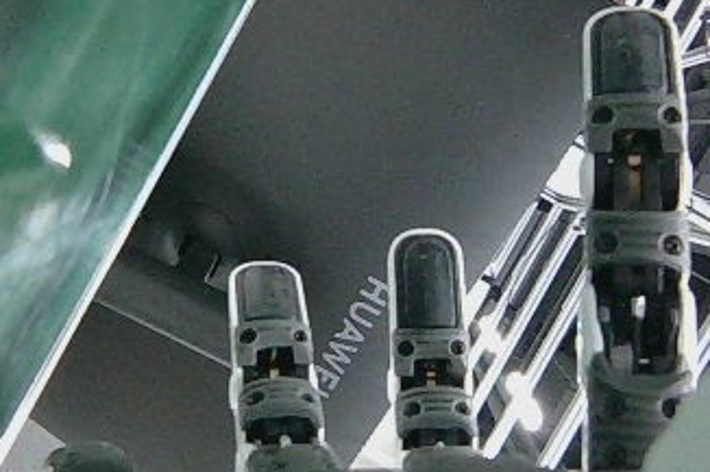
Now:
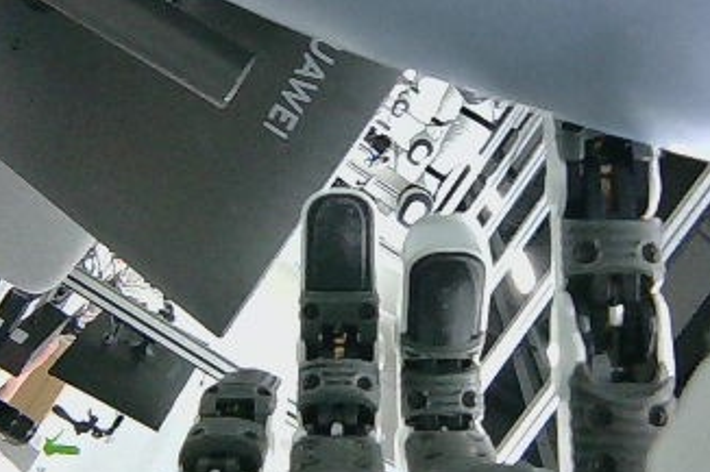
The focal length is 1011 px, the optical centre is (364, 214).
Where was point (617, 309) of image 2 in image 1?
moved
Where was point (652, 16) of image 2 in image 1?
out of view
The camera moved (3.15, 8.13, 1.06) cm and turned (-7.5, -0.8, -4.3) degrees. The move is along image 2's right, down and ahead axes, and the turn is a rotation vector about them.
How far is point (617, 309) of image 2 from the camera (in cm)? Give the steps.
In image 1: it moved, so can't triangulate
Depth ≈ 17.4 cm
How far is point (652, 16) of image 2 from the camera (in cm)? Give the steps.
In image 1: out of view, so can't triangulate
Depth ≈ 12.5 cm
